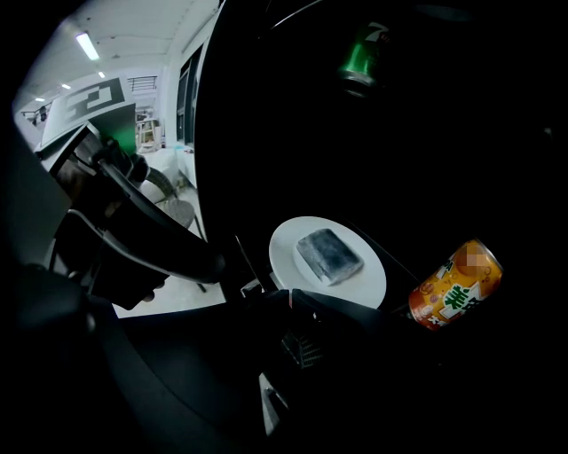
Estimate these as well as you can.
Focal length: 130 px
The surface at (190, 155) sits 57.1 inches from the camera.
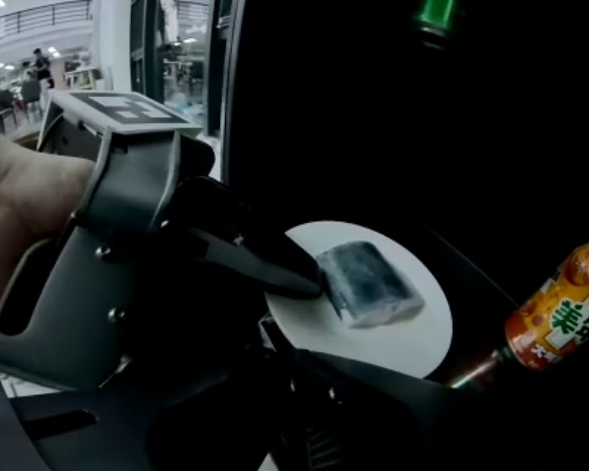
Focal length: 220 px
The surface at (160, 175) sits 2.9 inches from the camera.
